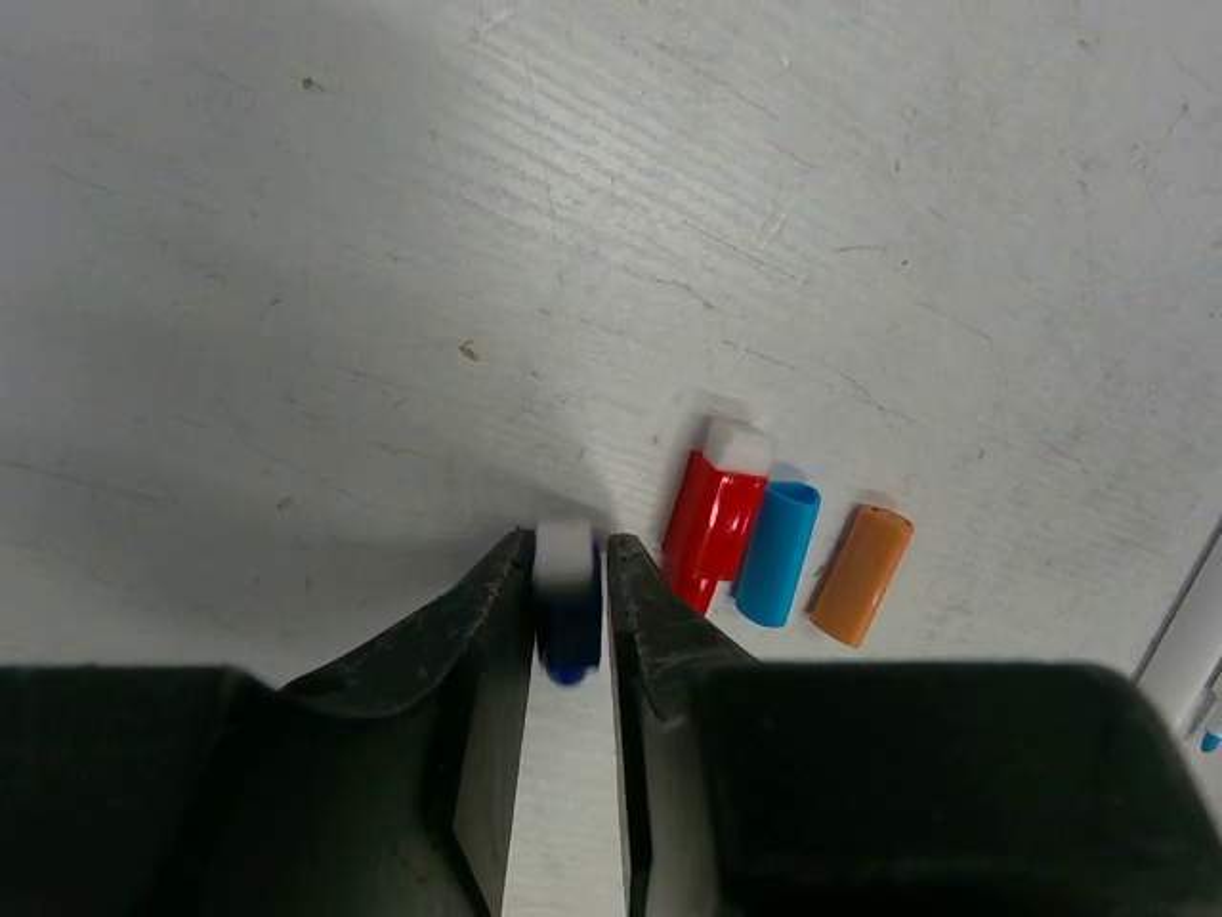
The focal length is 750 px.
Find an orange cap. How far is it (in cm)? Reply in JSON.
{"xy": [860, 574], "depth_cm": 16.8}
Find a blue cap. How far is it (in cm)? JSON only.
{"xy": [776, 554], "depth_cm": 15.7}
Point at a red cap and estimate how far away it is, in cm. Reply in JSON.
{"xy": [713, 530], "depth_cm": 14.8}
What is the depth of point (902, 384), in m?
0.16
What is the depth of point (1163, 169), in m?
0.16
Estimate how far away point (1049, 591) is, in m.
0.20
